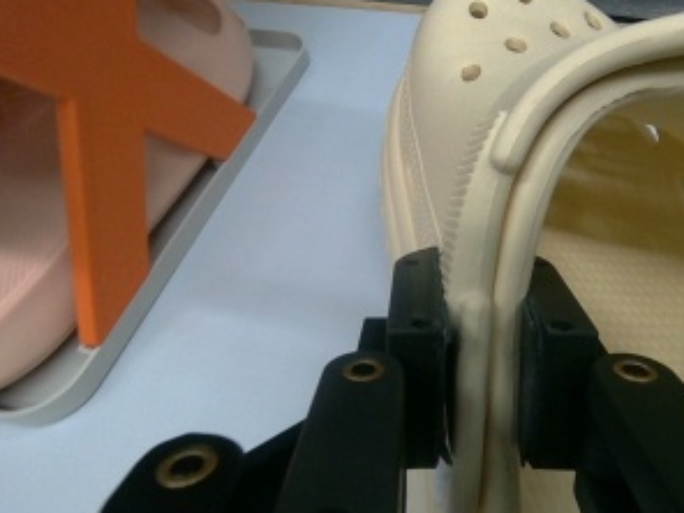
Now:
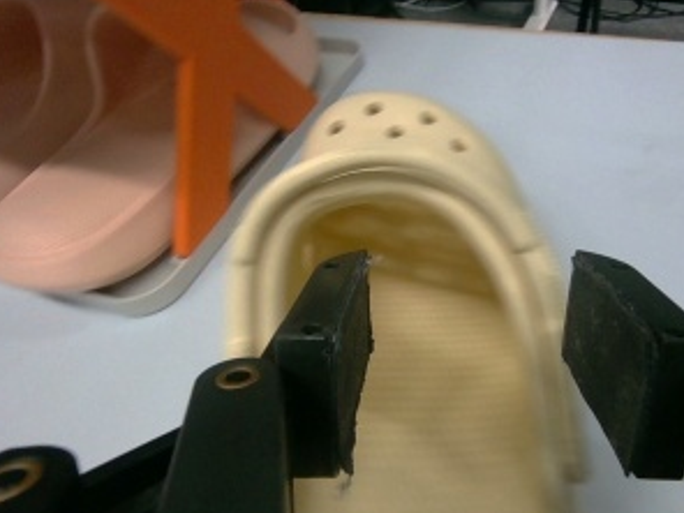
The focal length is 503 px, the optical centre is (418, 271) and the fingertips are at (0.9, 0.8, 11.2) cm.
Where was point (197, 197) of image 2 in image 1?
[102, 269]
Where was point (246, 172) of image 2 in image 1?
[168, 219]
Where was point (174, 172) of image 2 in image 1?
[68, 239]
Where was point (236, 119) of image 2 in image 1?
[150, 156]
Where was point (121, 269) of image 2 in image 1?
[10, 371]
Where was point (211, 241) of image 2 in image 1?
[129, 316]
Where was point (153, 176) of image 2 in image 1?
[44, 243]
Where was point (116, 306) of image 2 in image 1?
[10, 417]
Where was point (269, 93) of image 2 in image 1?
[189, 118]
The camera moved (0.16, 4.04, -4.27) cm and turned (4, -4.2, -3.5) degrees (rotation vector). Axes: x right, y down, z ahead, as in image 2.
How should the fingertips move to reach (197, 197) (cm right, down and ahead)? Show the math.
Same point in image 1: (102, 269)
Lens distortion: small
Corrected for the turn = (102, 269) rotated by (-4, 4.2, 3.5) degrees = (151, 286)
Disparity in y = 286 − 197 = 89 px
Pixels from centre = 286 − 271 = 15 px
Depth = (focal length × move down − pixels from centre × move ahead) ÷ disparity = (503 × 4.04 − 15 × (-4.27)) ÷ 89 = (2032.12 − (-64.05)) ÷ 89 = 2096.17 ÷ 89 = 23.6 cm
Right of the camera = (x − centre x) × depth ÷ focal length = (197 − 418) × 23.6 ÷ 503 = -10.4 cm
Down from the camera = (y − centre y) × depth ÷ focal length = (197 − 271) × 23.6 ÷ 503 = -3.5 cm
Offset = (right, down, depth) − fingertips = (-10.4, -3.5, 23.6) − (0.9, 0.8, 11.2) = (-11.3, -4.3, 12.4) cm
Between the fingers? no
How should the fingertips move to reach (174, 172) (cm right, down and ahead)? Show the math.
Same point in image 1: (68, 239)
Lens distortion: small
Corrected for the turn = (68, 239) rotated by (-4, 4.2, 3.5) degrees = (123, 256)
Disparity in y = 256 − 172 = 84 px
Pixels from centre = 256 − 271 = -15 px
Depth = (focal length × move down − pixels from centre × move ahead) ÷ disparity = (503 × 4.04 − (-15) × (-4.27)) ÷ 84 = (2032.12 − 64.05) ÷ 84 = 1968.07 ÷ 84 = 23.4 cm
Right of the camera = (x − centre x) × depth ÷ focal length = (174 − 418) × 23.4 ÷ 503 = -11.4 cm
Down from the camera = (y − centre y) × depth ÷ focal length = (172 − 271) × 23.4 ÷ 503 = -4.6 cm
Offset = (right, down, depth) − fingertips = (-11.4, -4.6, 23.4) − (0.9, 0.8, 11.2) = (-12.3, -5.4, 12.2) cm
Between the fingers? no
